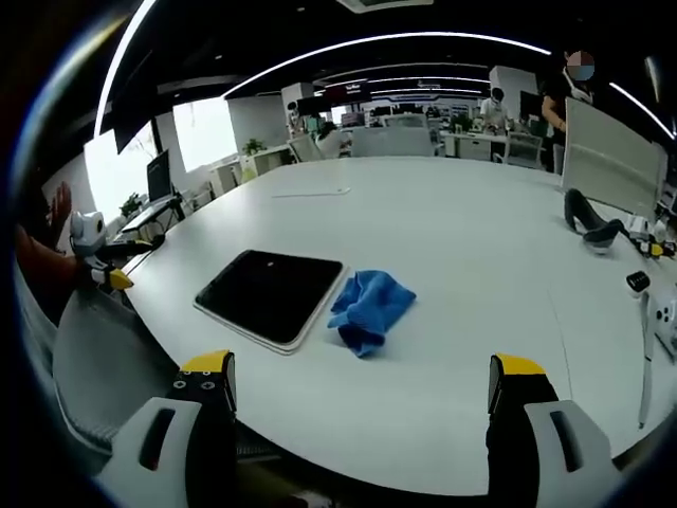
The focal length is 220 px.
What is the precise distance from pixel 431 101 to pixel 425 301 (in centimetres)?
631.2

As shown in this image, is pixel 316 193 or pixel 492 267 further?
pixel 316 193

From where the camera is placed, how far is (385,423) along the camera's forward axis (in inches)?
5.85

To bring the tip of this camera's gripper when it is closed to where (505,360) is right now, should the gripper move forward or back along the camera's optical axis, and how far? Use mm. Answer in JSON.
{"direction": "back", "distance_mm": 45}

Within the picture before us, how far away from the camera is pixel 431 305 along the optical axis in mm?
252

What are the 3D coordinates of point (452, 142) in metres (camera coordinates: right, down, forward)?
(1.413, -1.598, 2.543)

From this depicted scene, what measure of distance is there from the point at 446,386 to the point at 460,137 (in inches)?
124.11

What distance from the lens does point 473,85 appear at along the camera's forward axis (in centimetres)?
361.5

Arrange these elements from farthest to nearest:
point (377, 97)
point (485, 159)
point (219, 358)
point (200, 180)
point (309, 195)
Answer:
point (377, 97) > point (200, 180) > point (485, 159) > point (309, 195) > point (219, 358)

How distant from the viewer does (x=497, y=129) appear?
2.76 m

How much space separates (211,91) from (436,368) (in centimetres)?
567.4

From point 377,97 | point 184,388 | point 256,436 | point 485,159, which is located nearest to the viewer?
point 184,388

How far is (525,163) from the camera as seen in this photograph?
1849 mm

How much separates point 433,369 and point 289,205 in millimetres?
579

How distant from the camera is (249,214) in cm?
63.9

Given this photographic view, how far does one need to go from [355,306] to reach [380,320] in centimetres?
3.1

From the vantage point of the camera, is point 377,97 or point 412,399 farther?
point 377,97

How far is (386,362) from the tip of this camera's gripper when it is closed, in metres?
0.09

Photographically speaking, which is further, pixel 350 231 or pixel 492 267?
pixel 350 231

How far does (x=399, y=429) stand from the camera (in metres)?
0.14

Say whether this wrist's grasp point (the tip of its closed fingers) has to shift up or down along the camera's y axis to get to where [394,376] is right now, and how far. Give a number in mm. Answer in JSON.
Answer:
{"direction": "down", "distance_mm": 57}

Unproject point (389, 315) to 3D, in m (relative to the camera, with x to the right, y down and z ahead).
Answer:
(0.045, 0.065, 0.241)

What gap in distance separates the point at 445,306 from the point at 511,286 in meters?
0.11

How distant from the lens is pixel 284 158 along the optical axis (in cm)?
384.2

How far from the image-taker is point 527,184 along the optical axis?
1.917 ft

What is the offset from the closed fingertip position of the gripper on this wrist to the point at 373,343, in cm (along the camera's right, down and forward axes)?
(1.2, 2.8, 7.7)

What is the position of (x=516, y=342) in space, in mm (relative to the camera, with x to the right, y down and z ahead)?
(184, 93, 181)
